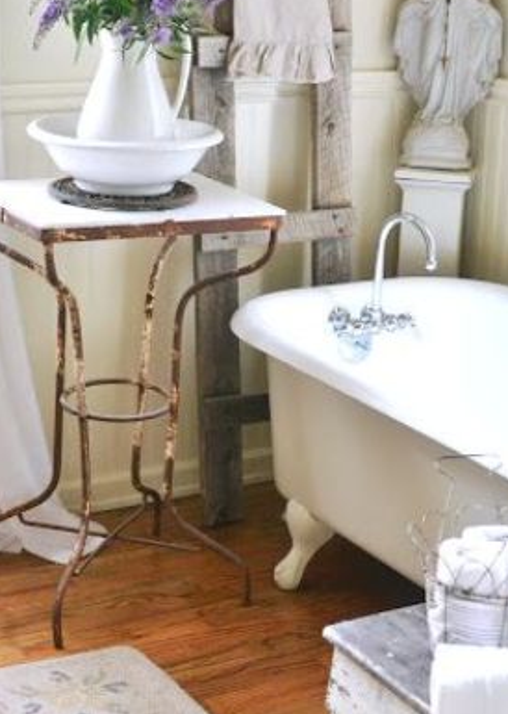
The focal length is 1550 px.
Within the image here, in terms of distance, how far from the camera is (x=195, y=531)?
347 cm

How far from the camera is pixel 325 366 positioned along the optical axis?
311 cm

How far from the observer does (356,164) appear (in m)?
4.06

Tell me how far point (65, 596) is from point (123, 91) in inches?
43.6

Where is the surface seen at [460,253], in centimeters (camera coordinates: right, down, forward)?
(55, -28, 413)

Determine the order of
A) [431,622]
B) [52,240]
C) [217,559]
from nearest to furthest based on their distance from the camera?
1. [431,622]
2. [52,240]
3. [217,559]

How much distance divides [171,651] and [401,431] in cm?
66

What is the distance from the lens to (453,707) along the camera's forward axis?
2201mm

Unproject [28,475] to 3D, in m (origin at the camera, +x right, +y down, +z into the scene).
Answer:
(-0.52, 0.28, 3.63)

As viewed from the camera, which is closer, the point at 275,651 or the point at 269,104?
the point at 275,651

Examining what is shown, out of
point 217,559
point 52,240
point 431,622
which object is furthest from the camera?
point 217,559

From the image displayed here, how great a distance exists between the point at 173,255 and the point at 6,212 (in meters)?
0.79

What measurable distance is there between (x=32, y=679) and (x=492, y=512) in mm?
944

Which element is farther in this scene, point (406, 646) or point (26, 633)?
point (26, 633)

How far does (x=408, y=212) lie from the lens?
13.2 feet

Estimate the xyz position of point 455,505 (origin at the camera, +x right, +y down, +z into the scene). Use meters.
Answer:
(0.38, 0.28, 2.92)

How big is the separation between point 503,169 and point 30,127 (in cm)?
133

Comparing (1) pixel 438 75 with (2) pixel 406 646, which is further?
(1) pixel 438 75

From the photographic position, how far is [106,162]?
10.1 feet

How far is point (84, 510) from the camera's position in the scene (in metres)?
3.28

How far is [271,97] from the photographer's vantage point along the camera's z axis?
3.86m

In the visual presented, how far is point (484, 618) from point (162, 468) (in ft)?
5.61

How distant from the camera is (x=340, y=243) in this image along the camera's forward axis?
394 cm
